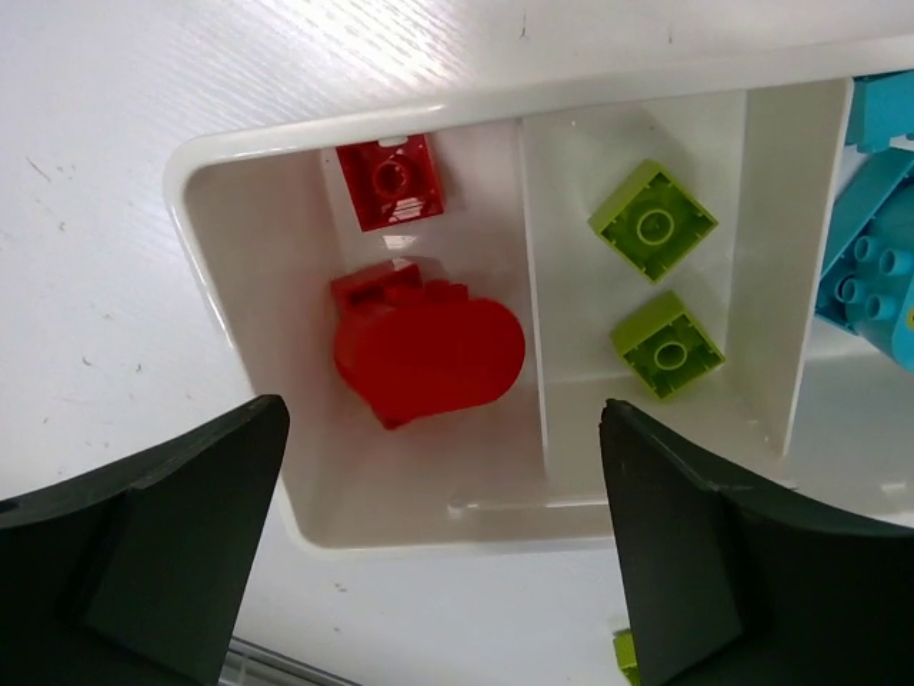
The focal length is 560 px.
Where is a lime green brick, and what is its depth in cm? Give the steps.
Location: (651, 220)
Opposite edges: (617, 188), (684, 254)
Apparent size = sqrt((684 - 617)^2 + (254 - 188)^2) = 94 px
Real size: about 3.5 cm
Distance from the camera = focal length * real size / apparent size = 560 * 3.5 / 94 = 20.9 cm
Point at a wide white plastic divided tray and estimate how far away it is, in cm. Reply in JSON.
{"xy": [506, 472], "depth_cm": 21.5}
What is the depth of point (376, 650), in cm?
36.8
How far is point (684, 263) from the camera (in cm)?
23.2
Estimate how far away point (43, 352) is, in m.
0.271
